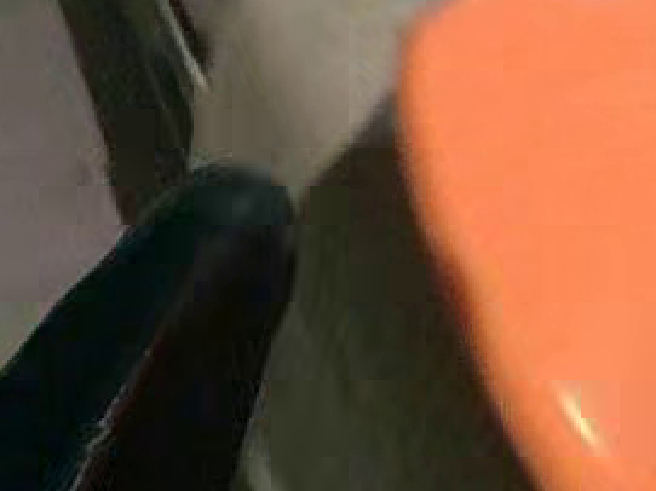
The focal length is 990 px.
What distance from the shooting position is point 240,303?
8.9 cm

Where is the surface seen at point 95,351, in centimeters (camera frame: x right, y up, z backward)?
(-1.5, -0.7, -7.2)

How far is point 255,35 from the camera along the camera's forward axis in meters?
0.233

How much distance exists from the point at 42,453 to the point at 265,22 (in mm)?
178

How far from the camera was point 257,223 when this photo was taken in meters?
0.094

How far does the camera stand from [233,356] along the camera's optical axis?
8.8 centimetres

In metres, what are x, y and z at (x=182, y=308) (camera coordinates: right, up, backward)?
(-0.011, -0.005, -0.078)

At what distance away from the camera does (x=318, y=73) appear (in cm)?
21.1

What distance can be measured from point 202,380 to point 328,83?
0.135 meters

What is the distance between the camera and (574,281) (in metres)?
0.110

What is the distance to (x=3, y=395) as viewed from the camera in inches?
2.77

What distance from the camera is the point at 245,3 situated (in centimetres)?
24.1

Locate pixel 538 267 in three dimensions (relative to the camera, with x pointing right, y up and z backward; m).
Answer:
(0.023, -0.002, -0.108)

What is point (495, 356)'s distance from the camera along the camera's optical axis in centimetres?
9.9
